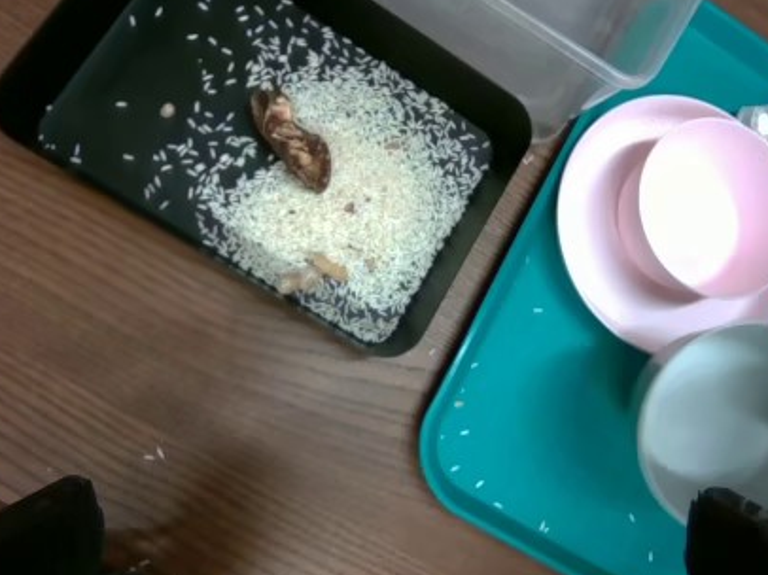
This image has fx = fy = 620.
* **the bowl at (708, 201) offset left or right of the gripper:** 0.221 metres right
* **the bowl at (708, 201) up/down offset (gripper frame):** 0.059 metres down
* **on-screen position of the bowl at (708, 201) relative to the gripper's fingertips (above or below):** above
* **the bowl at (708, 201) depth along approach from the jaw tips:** 0.349 metres
